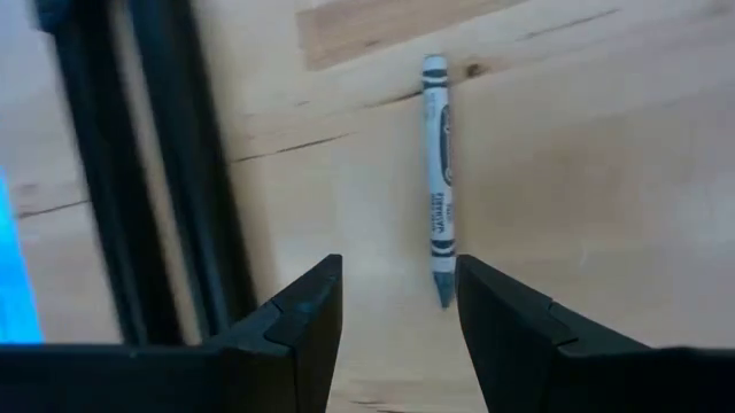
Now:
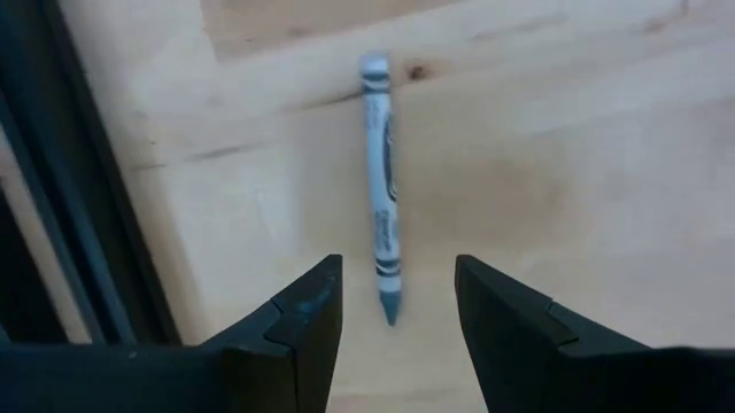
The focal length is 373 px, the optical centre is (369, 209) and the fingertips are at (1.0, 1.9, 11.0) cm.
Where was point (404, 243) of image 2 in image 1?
[459, 225]
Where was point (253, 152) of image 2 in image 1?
[331, 144]
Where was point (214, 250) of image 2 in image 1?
[292, 230]
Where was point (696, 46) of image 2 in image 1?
out of view
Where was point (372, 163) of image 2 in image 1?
[430, 151]
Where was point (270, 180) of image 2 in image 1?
[342, 168]
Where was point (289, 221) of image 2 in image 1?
[357, 205]
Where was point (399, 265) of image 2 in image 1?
[453, 245]
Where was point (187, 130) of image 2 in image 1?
[279, 127]
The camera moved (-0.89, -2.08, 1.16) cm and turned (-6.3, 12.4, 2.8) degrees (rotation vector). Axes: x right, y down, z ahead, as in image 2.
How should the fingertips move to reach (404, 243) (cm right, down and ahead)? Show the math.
Match in image 1: (459, 225)
Lens distortion: small
With the camera's turn undone = (459, 225) rotated by (6.3, -12.4, -2.8) degrees = (376, 182)
Parallax in y = 182 - 243 = -61 px
Pixels from centre = 182 - 209 = -27 px
Depth = (focal length * move down - pixels from centre * move ahead) / parallax = (373 * (-2.08) - (-27) * 1.16) / (-61) = (-775.84 - (-31.32)) / (-61) = -744.52 / (-61) = 12.2 cm
Right of the camera = (x - centre x) * depth / focal length = (404 - 369) * 12.2 / 373 = 1.1 cm
Down from the camera = (y - centre y) * depth / focal length = (243 - 209) * 12.2 / 373 = 1.1 cm
Offset = (right, down, depth) - fingertips = (1.1, 1.1, 12.2) - (1.0, 1.9, 11.0) = (0.1, -0.8, 1.2) cm
Between the fingers? maybe
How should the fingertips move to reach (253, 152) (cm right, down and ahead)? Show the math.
Match in image 1: (331, 144)
Lens distortion: small
With the camera's turn undone = (331, 144) rotated by (6.3, -12.4, -2.8) degrees = (239, 100)
Parallax in y = 100 - 152 = -52 px
Pixels from centre = 100 - 209 = -109 px
Depth = (focal length * move down - pixels from centre * move ahead) / parallax = (373 * (-2.08) - (-109) * 1.16) / (-52) = (-775.84 - (-126.44)) / (-52) = -649.4 / (-52) = 12.5 cm
Right of the camera = (x - centre x) * depth / focal length = (253 - 369) * 12.5 / 373 = -3.9 cm
Down from the camera = (y - centre y) * depth / focal length = (152 - 209) * 12.5 / 373 = -1.9 cm
Offset = (right, down, depth) - fingertips = (-3.9, -1.9, 12.5) - (1.0, 1.9, 11.0) = (-4.9, -3.8, 1.5) cm
Between the fingers? no
